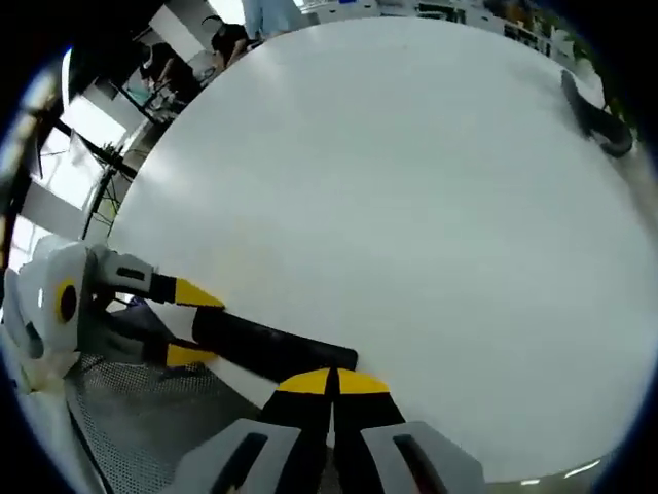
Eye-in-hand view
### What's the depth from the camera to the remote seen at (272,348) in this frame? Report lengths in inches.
~5.5in.

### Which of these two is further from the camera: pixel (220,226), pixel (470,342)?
Pixel (220,226).

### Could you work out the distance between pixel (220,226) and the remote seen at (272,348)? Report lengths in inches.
~5.7in.

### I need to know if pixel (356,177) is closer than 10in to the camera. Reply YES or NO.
YES.

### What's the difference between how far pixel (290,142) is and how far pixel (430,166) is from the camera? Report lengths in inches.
~2.3in.

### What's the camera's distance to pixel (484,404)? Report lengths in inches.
~3.8in.

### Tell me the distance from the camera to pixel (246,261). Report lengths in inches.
~7.3in.

